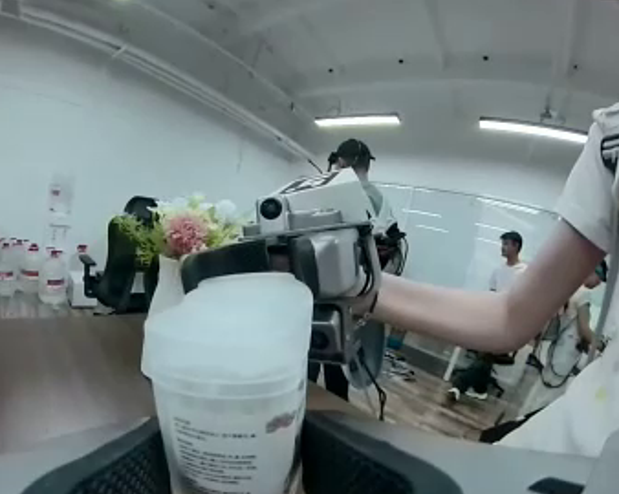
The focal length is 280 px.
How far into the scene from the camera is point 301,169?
17.050ft

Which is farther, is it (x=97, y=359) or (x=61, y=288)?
(x=61, y=288)

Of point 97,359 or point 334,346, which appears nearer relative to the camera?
point 334,346

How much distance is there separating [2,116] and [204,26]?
8.177 ft

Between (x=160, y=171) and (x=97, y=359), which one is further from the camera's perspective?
(x=160, y=171)

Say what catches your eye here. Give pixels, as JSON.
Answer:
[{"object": "container", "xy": [229, 419]}]

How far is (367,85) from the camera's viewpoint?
3787 millimetres

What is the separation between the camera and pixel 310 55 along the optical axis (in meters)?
3.487

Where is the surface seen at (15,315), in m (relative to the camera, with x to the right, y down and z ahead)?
(-2.216, 0.485, 1.317)

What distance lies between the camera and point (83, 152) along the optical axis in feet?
7.378

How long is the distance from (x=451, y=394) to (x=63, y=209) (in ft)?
14.811

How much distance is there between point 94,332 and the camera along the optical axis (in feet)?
1.591

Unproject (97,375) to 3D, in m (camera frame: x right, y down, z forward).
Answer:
(-0.357, 0.224, 0.354)

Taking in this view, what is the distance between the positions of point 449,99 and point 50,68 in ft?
15.722

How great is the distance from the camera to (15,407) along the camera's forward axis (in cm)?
20.2

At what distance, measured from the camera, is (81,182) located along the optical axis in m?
2.272

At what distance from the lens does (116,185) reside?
261.1 cm

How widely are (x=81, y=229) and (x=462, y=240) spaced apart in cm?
491.3
